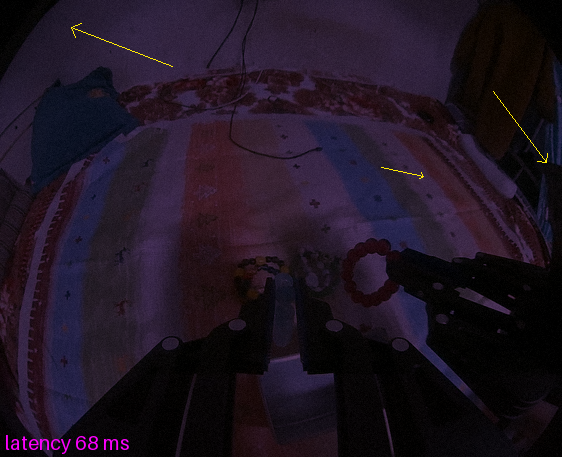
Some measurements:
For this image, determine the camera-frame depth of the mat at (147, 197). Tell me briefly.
The depth of the mat at (147, 197) is 33.9 cm.
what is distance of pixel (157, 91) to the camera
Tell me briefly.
In camera coordinates, pixel (157, 91) has a depth of 58.5 cm.
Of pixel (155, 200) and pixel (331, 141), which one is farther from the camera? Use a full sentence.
Comparing pixel (155, 200) and pixel (331, 141), the more distant object is pixel (331, 141).
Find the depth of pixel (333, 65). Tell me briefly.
The camera is separated from pixel (333, 65) by 73.5 cm.
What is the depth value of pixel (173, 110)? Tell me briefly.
From the lens, pixel (173, 110) is about 54.9 cm away.
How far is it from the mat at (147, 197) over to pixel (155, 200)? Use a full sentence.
Pixel (155, 200) lies at a distance from the mat at (147, 197) of about 2.3 cm.
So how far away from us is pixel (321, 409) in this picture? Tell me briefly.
Judging by eye, pixel (321, 409) is 19.1 cm from the camera.
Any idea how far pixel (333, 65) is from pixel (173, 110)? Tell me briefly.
The distance separating pixel (333, 65) and pixel (173, 110) is roughly 69.5 cm.
